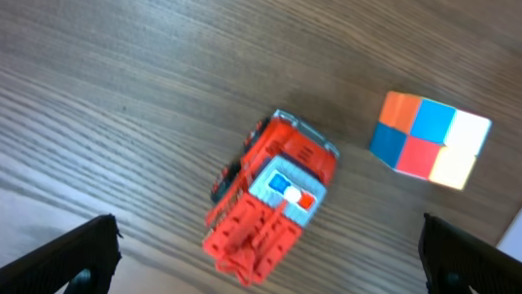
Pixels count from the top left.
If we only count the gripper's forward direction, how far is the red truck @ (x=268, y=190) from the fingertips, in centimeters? approximately 7.4 cm
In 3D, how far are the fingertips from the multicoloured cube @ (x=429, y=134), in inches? approximately 5.8 in
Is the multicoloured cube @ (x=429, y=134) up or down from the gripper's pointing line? down
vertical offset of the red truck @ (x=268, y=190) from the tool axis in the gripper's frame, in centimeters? down 4.4 cm
